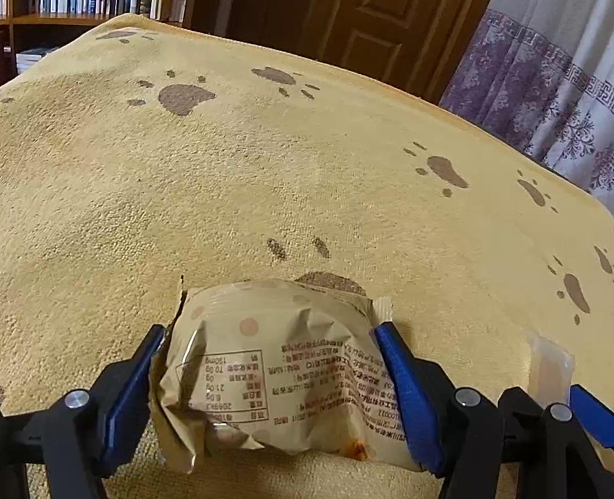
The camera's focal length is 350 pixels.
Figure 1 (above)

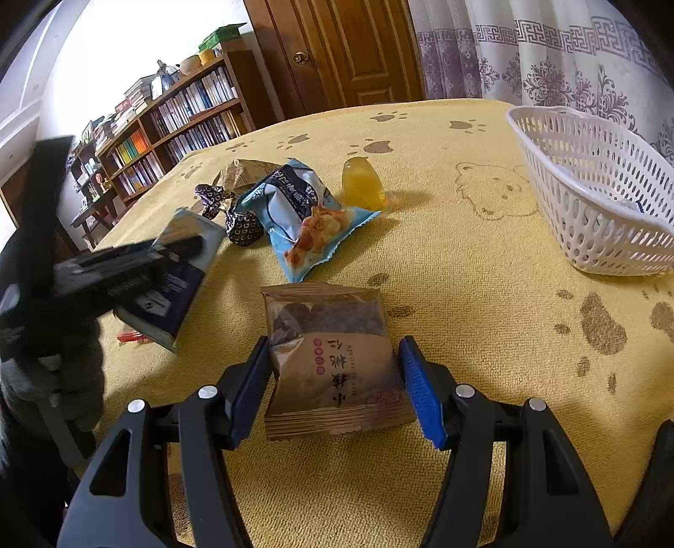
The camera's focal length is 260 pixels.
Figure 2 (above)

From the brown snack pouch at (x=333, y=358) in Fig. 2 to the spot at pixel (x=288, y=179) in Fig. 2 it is 13.7 centimeters.
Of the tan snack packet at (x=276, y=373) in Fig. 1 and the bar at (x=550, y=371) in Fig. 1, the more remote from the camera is the bar.
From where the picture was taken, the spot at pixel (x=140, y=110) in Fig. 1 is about 19.8 centimeters away.
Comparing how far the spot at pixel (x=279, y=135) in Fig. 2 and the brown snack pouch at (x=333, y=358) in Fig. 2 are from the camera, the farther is the spot at pixel (x=279, y=135) in Fig. 2.
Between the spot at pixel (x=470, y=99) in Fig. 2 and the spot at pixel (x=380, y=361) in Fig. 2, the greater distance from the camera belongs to the spot at pixel (x=470, y=99) in Fig. 2.
